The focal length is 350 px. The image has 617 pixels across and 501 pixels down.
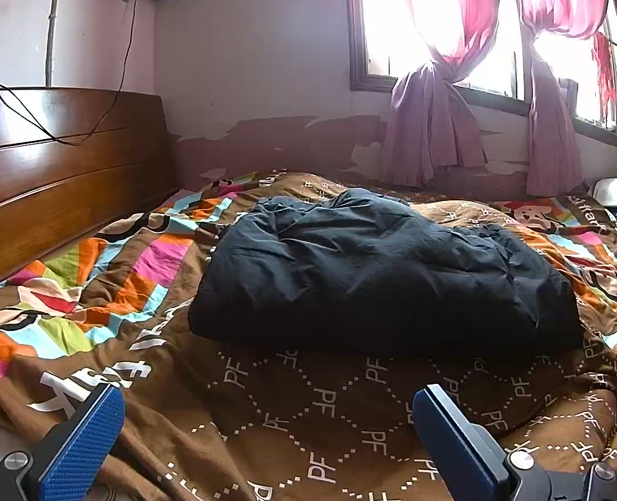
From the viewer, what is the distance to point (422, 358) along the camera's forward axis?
365mm

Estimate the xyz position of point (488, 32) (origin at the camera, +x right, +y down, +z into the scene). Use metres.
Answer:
(0.850, -1.015, 1.212)

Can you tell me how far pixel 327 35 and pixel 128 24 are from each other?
0.904 meters

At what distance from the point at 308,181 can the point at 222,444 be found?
1057 millimetres

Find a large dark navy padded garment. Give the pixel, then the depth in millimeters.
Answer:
(381, 273), 360 millimeters

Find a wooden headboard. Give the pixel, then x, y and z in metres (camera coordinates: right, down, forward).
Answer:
(10, 178), at (-0.727, -0.208, 0.622)

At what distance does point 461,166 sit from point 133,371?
1.517 m

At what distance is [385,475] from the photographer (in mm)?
249

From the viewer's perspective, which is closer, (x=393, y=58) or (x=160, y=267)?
(x=160, y=267)

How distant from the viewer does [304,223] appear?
447 millimetres

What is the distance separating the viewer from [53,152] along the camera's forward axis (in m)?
0.783

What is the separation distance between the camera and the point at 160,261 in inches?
26.42

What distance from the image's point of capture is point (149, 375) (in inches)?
13.31

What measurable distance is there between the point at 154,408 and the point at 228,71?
157.9cm

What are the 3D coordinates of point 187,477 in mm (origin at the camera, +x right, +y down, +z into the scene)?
(-89, 173, 213)

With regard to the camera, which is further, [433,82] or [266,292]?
[433,82]

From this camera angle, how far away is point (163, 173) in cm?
147.4

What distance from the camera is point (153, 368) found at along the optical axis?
1.152ft

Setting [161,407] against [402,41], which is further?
[402,41]
